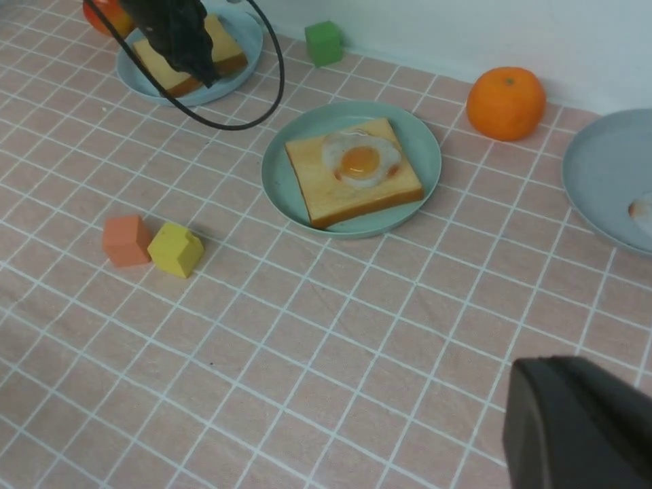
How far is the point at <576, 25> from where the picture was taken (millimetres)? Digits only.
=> 615
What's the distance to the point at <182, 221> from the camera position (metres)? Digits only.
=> 0.640
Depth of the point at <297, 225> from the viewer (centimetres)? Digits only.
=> 60.2
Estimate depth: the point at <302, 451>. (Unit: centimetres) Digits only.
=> 48.5
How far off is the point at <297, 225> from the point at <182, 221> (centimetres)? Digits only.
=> 12.9
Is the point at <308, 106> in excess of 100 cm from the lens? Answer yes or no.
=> no
